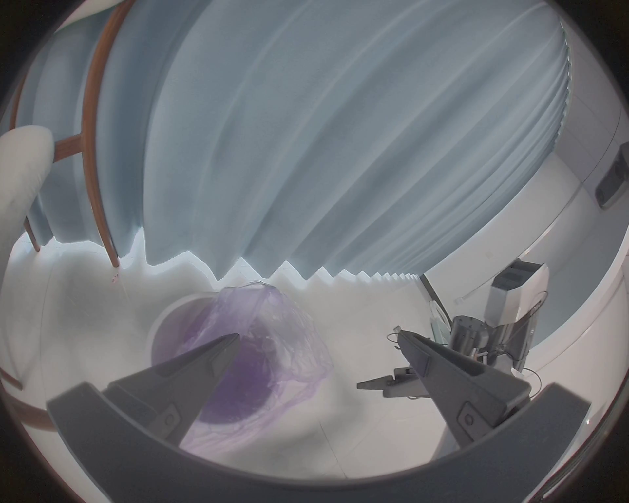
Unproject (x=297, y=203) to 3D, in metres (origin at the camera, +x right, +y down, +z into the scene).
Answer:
(-0.046, -0.127, 0.433)

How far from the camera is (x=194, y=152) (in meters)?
0.256

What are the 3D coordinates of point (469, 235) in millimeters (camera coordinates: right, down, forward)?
(1556, -170, 1328)

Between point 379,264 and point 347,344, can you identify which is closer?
point 347,344

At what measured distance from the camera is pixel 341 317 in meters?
0.781

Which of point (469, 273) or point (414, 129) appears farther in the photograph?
point (469, 273)

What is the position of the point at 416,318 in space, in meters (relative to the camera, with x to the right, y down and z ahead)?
(0.870, 0.570, 1.266)

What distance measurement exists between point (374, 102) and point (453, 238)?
1.412 meters

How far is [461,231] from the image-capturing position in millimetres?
1128

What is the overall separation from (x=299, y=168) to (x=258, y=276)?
0.416 meters

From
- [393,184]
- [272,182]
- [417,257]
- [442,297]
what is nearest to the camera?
[272,182]

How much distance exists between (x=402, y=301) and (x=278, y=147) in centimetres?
141.7

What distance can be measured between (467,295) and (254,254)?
2.208 m

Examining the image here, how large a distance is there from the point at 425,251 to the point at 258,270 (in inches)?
48.29

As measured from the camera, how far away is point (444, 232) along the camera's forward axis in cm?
101.1

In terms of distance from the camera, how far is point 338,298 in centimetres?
85.4

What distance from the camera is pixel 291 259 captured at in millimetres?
728

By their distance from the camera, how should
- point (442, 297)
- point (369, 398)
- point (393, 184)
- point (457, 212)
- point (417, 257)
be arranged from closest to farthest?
point (393, 184) < point (369, 398) < point (457, 212) < point (417, 257) < point (442, 297)

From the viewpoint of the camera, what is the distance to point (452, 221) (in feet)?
2.966

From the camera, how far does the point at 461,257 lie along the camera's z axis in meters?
1.540

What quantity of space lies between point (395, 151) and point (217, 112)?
449 mm

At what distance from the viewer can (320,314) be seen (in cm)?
71.9

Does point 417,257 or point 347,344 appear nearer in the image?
point 347,344
